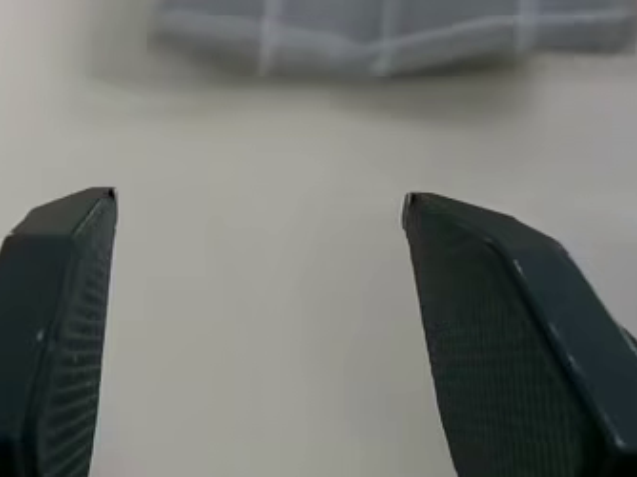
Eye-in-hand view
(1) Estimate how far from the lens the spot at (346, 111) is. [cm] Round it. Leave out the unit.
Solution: 20
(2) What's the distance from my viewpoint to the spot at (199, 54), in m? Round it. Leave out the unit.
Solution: 0.21
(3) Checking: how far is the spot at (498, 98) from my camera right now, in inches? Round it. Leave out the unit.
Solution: 8
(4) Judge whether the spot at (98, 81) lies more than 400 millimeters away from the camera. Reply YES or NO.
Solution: NO
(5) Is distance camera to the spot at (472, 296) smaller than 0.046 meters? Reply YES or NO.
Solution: NO
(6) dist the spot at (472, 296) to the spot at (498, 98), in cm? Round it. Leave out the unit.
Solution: 13
